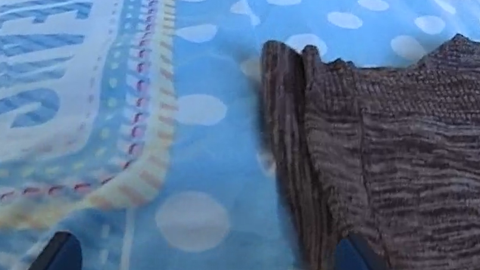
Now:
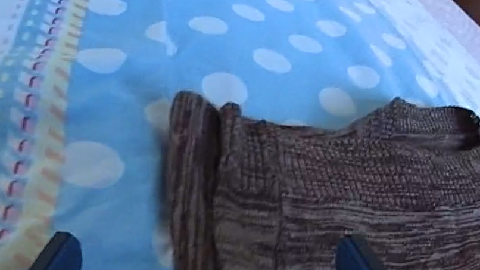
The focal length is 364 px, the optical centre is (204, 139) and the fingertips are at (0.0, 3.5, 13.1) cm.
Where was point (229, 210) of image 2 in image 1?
[317, 122]
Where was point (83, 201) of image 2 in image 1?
[195, 135]
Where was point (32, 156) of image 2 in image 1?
[149, 108]
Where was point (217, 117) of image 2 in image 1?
[300, 57]
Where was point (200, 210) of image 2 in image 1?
[294, 127]
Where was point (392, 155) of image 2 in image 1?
[459, 80]
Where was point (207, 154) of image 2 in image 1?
[295, 86]
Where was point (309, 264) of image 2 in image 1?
[392, 162]
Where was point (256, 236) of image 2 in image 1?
[343, 142]
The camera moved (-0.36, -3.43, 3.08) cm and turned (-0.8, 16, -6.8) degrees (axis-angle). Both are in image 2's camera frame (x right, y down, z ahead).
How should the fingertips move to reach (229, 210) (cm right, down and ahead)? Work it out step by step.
In image 1: (317, 122)
Lens distortion: small
Without the rotation = (317, 122) rotated by (0.8, -16, 6.8) degrees = (214, 125)
Parallax in y = 125 - 210 = -85 px
Pixels from centre = 125 - 139 = -14 px
Depth = (focal length * move down - pixels from centre * move ahead) / parallax = (364 * (-3.43) - (-14) * 3.08) / (-85) = (-1248.52 - (-43.12)) / (-85) = -1205.4 / (-85) = 14.2 cm
Right of the camera = (x - centre x) * depth / focal length = (229 - 204) * 14.2 / 364 = 1.0 cm
Down from the camera = (y - centre y) * depth / focal length = (210 - 139) * 14.2 / 364 = 2.8 cm
Offset = (right, down, depth) - fingertips = (1.0, 2.8, 14.2) - (0.0, 3.5, 13.1) = (1.0, -0.7, 1.1) cm
Between the fingers? maybe
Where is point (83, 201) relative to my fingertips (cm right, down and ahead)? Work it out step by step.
In image 1: (195, 135)
Lens distortion: small
Without the rotation = (195, 135) rotated by (0.8, -16, 6.8) degrees = (91, 122)
Parallax in y = 122 - 201 = -79 px
Pixels from centre = 122 - 139 = -17 px
Depth = (focal length * move down - pixels from centre * move ahead) / parallax = (364 * (-3.43) - (-17) * 3.08) / (-79) = (-1248.52 - (-52.36)) / (-79) = -1196.16 / (-79) = 15.1 cm
Right of the camera: about -5.3 cm
Down from the camera: about 2.7 cm
Offset = (right, down, depth) - fingertips = (-5.3, 2.7, 15.1) - (0.0, 3.5, 13.1) = (-5.3, -0.8, 2.0) cm
Between the fingers? no
